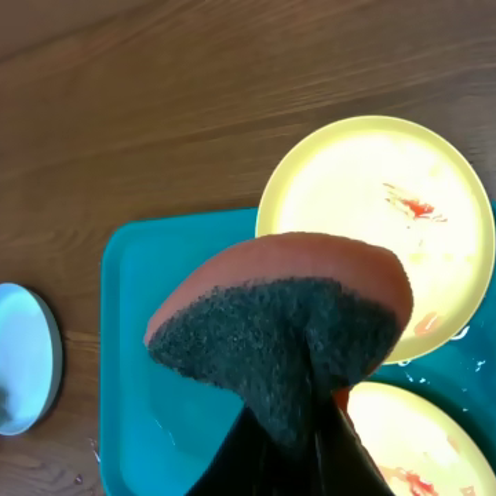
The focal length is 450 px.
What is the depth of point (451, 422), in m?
0.312
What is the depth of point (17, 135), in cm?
61.3
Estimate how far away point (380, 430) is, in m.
0.342
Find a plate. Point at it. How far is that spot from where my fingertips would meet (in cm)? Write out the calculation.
Where the fingertips would meet: pixel (288, 410), depth ≈ 9.5 cm
Plate: pixel (374, 183), depth ≈ 34.6 cm
Forward = object depth - fingertip depth = 34.6 - 9.5 = 25.1 cm
Right of the fingertips ≈ 6.6 cm
Down from the fingertips ≈ -8.3 cm
Total distance = √(forward² + right² + down²) = √(25.1² + 6.6² + (-8.3)²) = 27.2 cm
